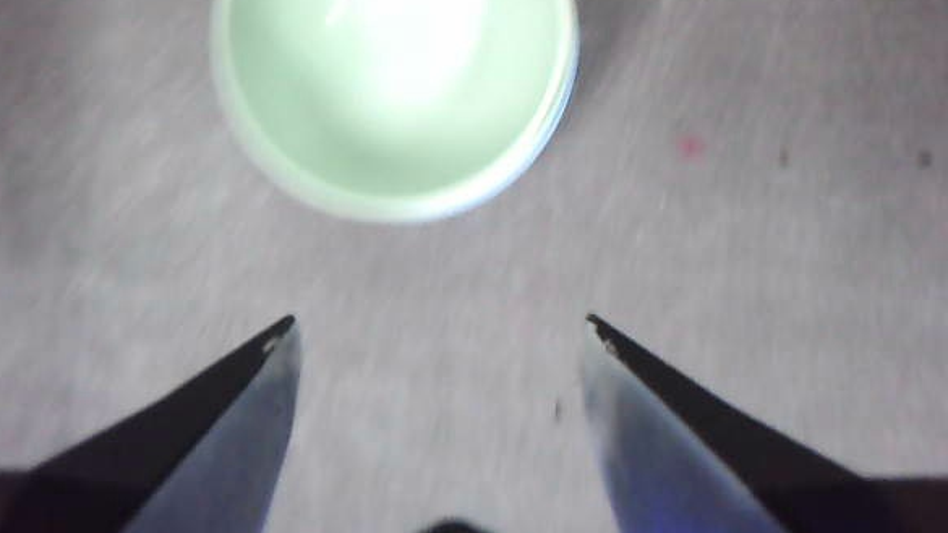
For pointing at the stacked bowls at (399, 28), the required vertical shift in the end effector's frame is up.
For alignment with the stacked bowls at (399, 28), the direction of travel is left.
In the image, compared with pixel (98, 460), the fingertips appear higher.
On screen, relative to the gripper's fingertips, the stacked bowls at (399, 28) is higher.
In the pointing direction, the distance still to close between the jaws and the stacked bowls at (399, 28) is 9 in.
